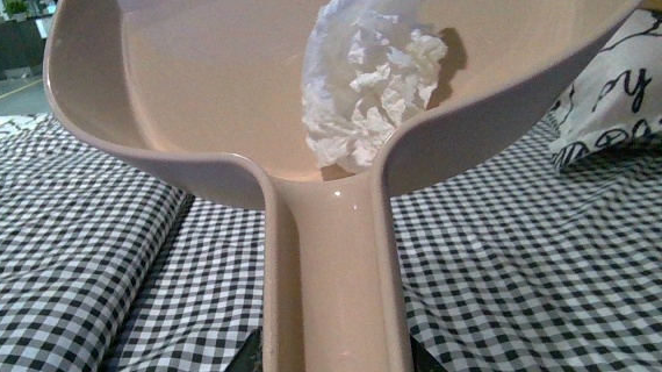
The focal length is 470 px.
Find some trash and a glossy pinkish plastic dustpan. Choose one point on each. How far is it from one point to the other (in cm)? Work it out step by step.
Trash: at (366, 79), depth ≈ 16.3 cm
Glossy pinkish plastic dustpan: at (210, 79), depth ≈ 21.3 cm
Gap across the image ≈ 6.6 cm
Depth gap = 21.3 − 16.3 = 5.0 cm
Total distance = √(gap across the image² + depth gap²) = √(6.6² + 5.0²) = 8.3 cm
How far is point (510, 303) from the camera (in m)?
0.502
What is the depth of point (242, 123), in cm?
19.7
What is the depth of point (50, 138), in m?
0.964
